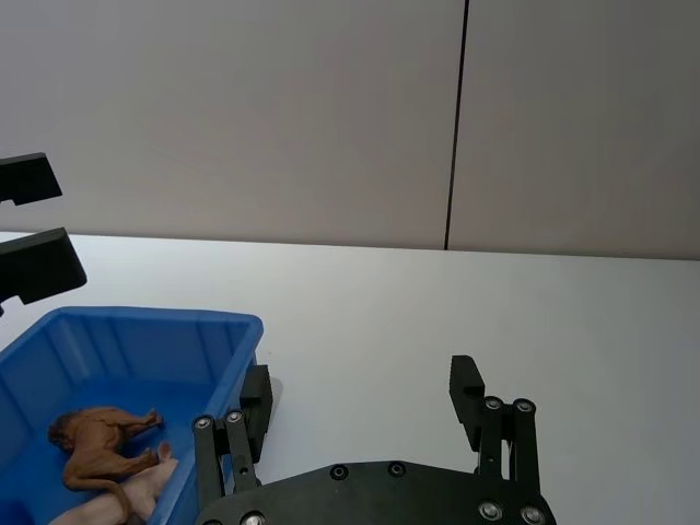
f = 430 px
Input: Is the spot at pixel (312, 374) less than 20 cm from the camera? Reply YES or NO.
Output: NO
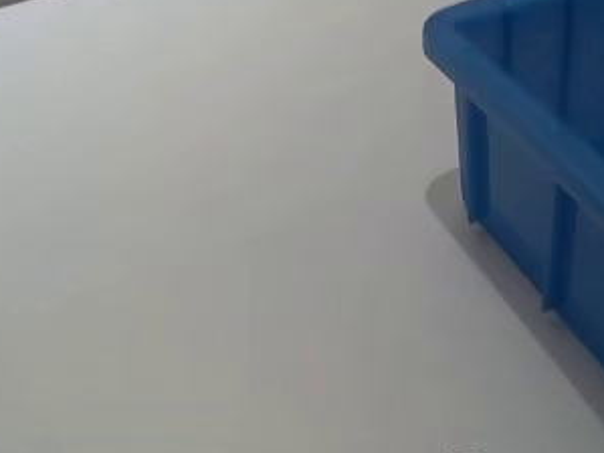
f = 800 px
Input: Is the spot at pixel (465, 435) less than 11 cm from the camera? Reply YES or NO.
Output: NO
